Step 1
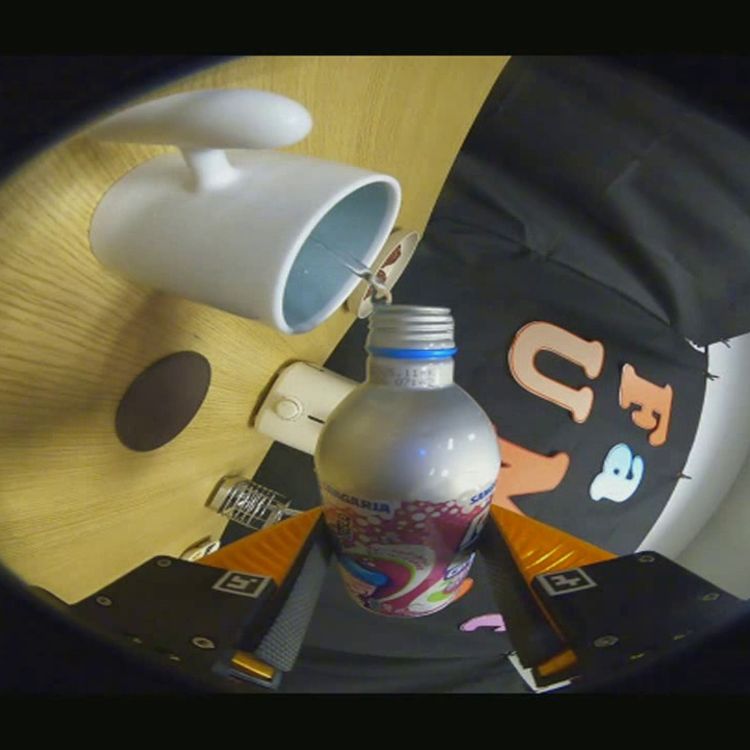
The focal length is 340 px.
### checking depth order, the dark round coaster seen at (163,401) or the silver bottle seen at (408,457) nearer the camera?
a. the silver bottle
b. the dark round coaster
a. the silver bottle

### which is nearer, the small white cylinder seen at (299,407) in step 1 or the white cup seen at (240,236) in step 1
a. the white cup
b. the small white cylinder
a. the white cup

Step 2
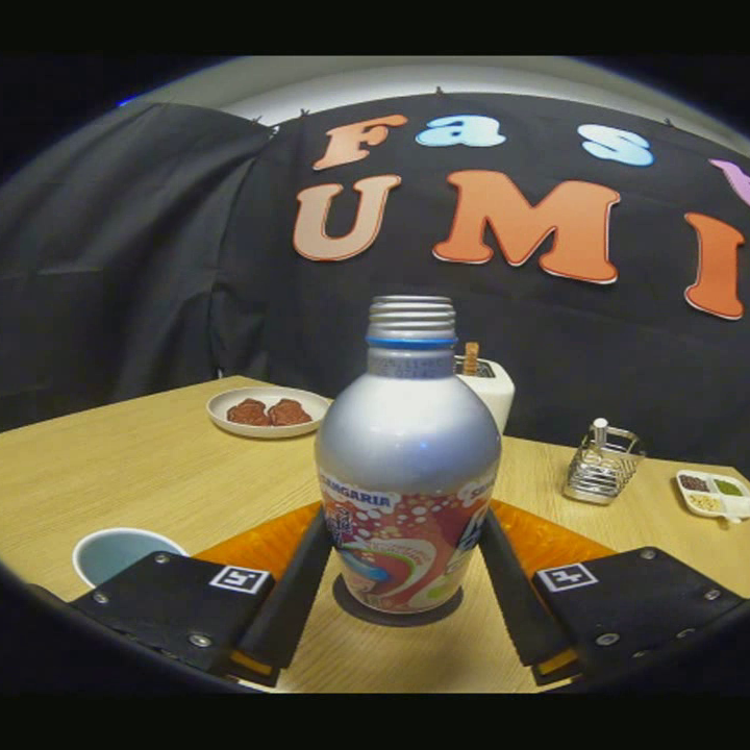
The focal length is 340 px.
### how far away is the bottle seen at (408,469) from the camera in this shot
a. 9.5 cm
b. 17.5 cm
a. 9.5 cm

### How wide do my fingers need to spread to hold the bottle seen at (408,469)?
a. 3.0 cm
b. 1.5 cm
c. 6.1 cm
c. 6.1 cm

